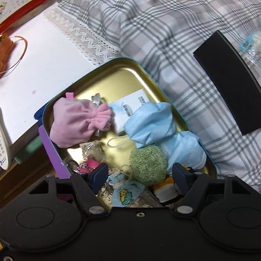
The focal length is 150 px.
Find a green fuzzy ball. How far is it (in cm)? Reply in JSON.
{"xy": [148, 162], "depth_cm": 20.9}
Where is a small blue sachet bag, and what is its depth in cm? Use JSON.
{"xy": [125, 190], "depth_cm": 20.0}
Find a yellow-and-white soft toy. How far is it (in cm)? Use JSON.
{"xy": [165, 189], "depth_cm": 21.3}
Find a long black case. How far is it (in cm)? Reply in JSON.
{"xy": [234, 84], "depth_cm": 18.8}
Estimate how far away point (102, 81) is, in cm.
27.0
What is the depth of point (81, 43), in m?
0.303
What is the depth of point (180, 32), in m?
0.228
